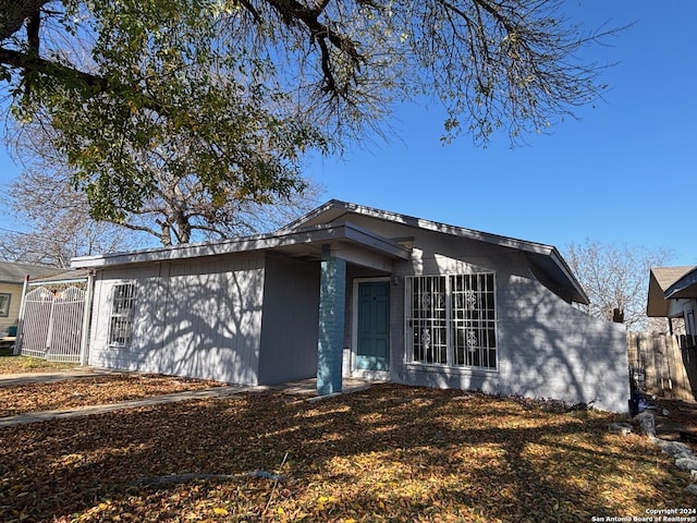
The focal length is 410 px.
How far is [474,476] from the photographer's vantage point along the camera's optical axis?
3518mm

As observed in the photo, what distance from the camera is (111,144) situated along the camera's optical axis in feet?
16.8

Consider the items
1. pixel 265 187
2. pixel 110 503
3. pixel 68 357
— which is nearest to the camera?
pixel 110 503

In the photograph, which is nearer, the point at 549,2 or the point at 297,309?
the point at 549,2

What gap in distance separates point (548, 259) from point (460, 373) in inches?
106

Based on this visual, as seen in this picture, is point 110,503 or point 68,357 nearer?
point 110,503

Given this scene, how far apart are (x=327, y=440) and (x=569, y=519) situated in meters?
2.39

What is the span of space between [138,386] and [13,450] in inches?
155

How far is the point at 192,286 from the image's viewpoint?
29.7ft

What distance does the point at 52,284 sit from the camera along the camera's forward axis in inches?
508

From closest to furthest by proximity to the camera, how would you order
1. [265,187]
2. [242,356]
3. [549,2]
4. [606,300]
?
[549,2] < [265,187] < [242,356] < [606,300]

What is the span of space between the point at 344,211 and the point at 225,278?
300 cm

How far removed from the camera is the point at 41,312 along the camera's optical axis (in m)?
12.5

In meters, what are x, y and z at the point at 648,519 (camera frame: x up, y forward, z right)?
(-1.85, 2.91, 2.15)

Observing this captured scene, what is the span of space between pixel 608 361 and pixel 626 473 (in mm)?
3281

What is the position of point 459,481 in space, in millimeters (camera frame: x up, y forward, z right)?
(-1844, 3416, 929)

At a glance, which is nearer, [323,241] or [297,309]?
[323,241]

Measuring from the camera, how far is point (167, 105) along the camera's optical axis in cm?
495

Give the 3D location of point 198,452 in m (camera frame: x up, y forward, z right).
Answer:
(-1.84, 3.92, -1.45)

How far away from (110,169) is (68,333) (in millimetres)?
7156

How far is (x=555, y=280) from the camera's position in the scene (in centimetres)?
1111

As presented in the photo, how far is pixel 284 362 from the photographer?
27.6 feet

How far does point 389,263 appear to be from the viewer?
345 inches
